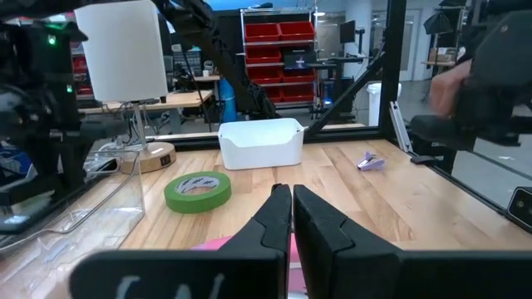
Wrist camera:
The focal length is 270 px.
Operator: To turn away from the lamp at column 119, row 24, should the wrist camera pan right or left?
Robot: right
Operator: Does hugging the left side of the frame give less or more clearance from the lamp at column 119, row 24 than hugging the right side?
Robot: less
